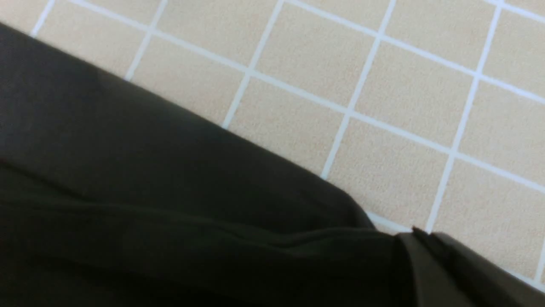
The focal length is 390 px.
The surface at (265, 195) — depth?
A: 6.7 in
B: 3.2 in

A

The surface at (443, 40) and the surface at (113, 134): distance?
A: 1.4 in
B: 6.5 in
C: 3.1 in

B

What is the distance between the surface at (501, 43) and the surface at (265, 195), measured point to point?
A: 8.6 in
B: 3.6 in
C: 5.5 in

C

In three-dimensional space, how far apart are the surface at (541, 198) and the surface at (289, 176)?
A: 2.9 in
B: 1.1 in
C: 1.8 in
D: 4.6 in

D

